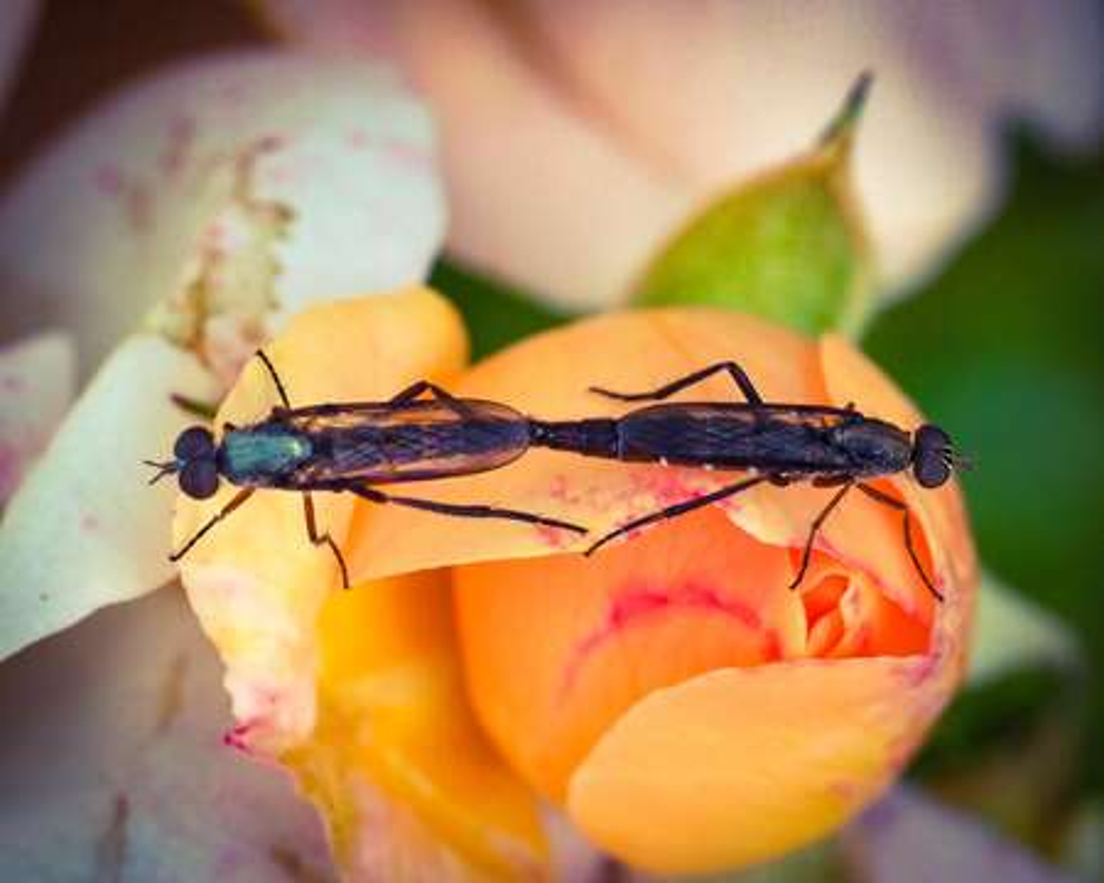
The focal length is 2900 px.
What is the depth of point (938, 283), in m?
0.100
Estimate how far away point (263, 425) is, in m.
0.069
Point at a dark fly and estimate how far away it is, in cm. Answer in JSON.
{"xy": [354, 452], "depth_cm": 7.1}
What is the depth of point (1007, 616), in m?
0.087
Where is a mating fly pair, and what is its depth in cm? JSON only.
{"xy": [511, 435], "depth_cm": 7.0}
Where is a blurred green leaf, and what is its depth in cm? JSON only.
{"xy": [776, 244], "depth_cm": 8.0}
